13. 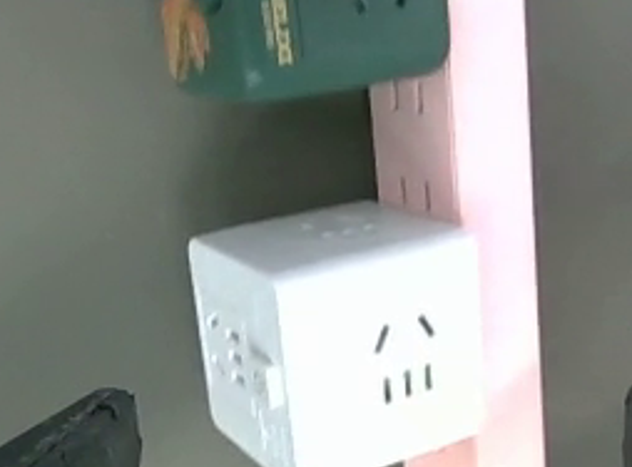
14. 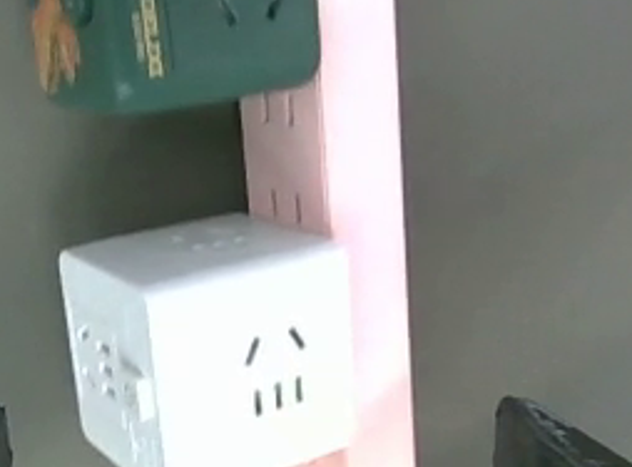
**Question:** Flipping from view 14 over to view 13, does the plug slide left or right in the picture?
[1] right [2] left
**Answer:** 1

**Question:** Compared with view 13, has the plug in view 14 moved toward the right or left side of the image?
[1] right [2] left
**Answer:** 2

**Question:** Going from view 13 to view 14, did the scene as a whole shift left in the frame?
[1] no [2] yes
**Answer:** 2

